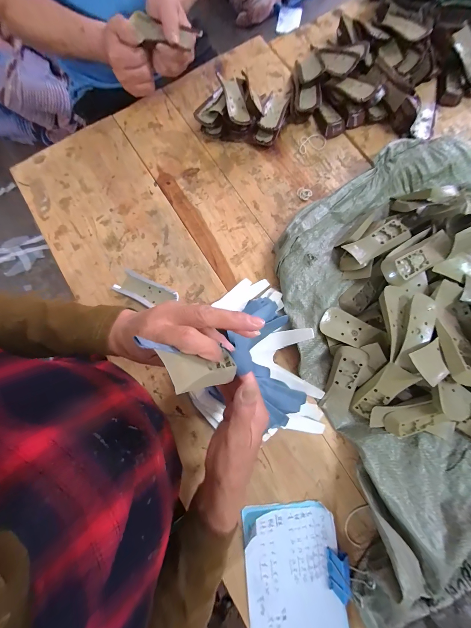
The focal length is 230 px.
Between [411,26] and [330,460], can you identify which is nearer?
[330,460]

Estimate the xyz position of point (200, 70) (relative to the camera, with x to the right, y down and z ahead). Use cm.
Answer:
(-7.7, -53.2, 50.4)

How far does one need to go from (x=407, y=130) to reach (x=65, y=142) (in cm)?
67.5

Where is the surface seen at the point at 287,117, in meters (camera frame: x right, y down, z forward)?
(0.107, -0.408, 0.480)

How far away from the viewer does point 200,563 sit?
0.228m

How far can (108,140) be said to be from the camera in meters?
0.474

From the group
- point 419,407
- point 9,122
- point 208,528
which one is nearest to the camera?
point 208,528

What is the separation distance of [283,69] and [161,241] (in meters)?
0.470

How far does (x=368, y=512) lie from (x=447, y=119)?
2.454ft

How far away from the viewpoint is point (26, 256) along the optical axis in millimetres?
1172

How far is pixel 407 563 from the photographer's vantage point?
0.889ft

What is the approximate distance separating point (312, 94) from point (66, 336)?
24.60 inches

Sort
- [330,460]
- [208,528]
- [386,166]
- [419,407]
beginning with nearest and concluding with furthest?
[208,528], [419,407], [330,460], [386,166]

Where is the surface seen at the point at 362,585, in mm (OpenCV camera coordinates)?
(174, 372, 317)

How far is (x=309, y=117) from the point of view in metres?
0.462

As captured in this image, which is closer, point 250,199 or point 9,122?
point 250,199

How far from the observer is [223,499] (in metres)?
0.220

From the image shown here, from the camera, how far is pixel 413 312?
0.324 metres

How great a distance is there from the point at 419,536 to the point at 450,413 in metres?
0.159

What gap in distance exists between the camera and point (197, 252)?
16.66 inches

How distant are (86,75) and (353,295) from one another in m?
0.791

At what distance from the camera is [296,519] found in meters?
0.345

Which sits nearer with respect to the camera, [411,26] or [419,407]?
[419,407]
